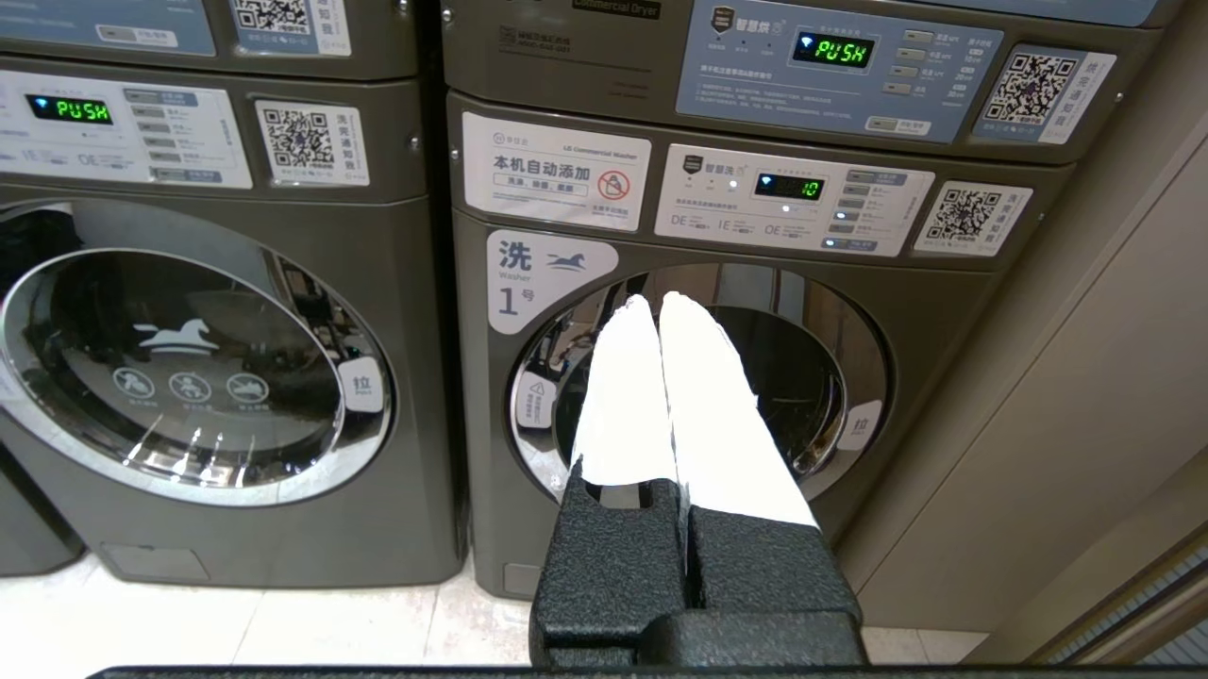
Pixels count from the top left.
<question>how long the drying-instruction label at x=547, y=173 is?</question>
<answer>The real-world length of the drying-instruction label at x=547, y=173 comes to approximately 0.188 m.</answer>
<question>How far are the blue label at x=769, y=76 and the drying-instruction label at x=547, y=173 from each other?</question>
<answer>The distance separating the blue label at x=769, y=76 and the drying-instruction label at x=547, y=173 is roughly 0.232 m.</answer>
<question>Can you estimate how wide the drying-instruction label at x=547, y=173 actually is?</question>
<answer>In reality, the drying-instruction label at x=547, y=173 is 0.100 m wide.</answer>
